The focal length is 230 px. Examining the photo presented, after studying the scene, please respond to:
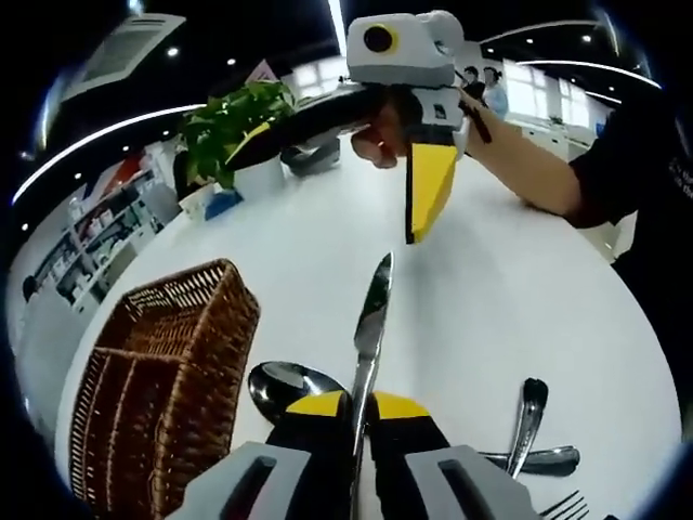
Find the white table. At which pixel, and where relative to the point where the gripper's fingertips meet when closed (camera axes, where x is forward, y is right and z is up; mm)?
[509,291], offset (26, 120, 42)

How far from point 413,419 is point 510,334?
98 millimetres

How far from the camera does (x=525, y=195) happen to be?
0.722ft

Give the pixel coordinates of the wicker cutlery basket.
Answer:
(161, 368)

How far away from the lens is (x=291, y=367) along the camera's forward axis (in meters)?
0.120

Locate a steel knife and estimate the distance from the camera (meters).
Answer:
(371, 314), 0.159 meters

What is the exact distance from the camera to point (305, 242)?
268mm

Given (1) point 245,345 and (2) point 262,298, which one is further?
(2) point 262,298

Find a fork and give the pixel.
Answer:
[563,505]

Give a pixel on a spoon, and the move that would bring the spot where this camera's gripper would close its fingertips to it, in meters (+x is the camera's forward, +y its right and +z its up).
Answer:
(284, 386), offset (-0.012, -0.039, -0.007)

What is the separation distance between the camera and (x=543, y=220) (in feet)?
0.692

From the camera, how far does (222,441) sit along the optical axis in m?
0.099

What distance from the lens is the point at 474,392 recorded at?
10.6 cm

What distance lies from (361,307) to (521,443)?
14.5 centimetres

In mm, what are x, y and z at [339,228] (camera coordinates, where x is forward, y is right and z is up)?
(275, -24, 65)

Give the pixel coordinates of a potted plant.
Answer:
(233,125)

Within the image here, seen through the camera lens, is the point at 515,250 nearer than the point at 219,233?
Yes

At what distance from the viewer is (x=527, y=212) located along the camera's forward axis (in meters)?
0.228

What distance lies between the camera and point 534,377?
9.9cm

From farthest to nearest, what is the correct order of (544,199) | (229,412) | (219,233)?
(219,233) > (544,199) > (229,412)

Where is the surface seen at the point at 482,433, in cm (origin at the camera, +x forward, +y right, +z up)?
(8.7, 6.4, -7.9)

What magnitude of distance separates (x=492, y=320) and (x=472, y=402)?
0.061 metres

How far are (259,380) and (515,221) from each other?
0.294 m
